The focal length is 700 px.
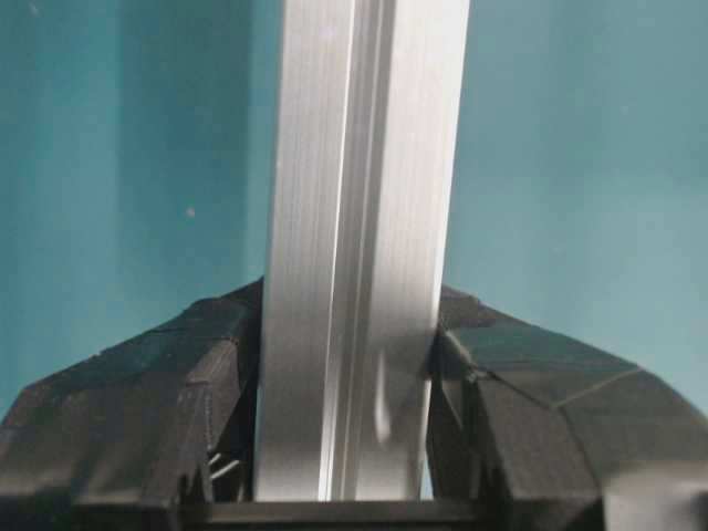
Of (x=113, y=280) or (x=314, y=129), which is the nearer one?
(x=314, y=129)

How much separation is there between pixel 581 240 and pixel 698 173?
5.4 centimetres

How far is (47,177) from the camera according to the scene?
0.282 m

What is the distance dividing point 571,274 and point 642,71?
86 millimetres

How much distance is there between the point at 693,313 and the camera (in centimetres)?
29.4

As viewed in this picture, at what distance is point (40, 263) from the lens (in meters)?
0.288

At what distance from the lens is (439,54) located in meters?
0.109

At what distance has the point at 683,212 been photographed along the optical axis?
0.288 meters

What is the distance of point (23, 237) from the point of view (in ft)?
0.935

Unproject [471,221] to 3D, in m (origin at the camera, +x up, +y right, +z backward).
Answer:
(0.016, 0.053, -0.287)

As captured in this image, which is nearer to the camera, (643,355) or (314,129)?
(314,129)

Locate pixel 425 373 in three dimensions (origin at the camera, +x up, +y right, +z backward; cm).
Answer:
(-1.9, 1.4, -11.6)

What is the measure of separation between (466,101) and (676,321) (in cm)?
12.8

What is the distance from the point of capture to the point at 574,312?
294 millimetres

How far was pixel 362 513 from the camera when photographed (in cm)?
7.1

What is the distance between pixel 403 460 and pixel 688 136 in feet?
0.738
